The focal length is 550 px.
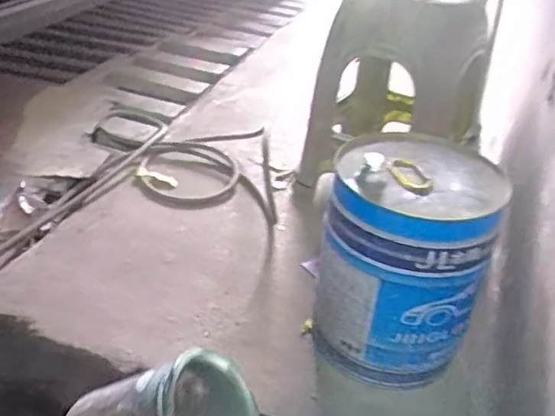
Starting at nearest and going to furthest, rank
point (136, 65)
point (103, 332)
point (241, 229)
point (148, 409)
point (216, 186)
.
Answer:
point (148, 409) < point (103, 332) < point (241, 229) < point (216, 186) < point (136, 65)

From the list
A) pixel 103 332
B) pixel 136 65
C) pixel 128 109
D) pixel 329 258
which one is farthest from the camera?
pixel 136 65

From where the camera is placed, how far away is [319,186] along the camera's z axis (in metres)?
1.40

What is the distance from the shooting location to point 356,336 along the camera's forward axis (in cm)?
90.4

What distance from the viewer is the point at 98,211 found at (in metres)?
1.33

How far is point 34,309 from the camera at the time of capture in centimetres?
105.4

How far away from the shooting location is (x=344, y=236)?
0.83m

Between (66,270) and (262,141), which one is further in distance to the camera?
(262,141)

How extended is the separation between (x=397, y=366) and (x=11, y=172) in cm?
104.0

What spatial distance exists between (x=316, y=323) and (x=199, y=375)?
0.60 metres

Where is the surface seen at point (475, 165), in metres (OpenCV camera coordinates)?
(0.330, -0.071, 0.922)

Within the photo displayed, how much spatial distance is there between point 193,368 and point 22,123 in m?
1.32

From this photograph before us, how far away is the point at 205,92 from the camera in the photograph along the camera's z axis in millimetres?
2009

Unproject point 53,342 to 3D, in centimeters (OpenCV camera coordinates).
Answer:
(-41.0, 24.5, 100.7)

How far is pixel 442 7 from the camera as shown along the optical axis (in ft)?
3.51

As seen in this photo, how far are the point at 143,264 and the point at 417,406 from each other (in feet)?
2.07

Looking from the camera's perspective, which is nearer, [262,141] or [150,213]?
[150,213]

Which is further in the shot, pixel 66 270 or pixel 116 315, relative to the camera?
pixel 66 270

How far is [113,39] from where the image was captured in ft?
8.02

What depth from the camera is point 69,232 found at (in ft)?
4.16

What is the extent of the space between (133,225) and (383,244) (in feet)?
2.36

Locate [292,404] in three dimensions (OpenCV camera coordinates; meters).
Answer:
(0.024, 0.321, 0.904)

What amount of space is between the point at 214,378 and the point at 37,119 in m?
1.34
